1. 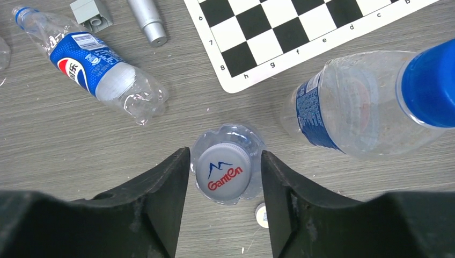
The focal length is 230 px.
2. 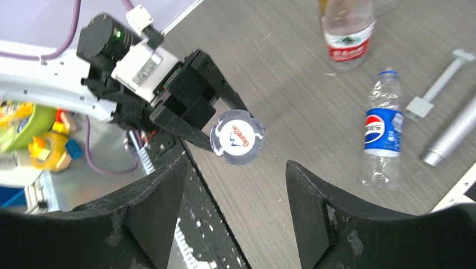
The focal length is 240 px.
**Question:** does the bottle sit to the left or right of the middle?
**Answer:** right

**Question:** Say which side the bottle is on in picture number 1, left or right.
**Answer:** left

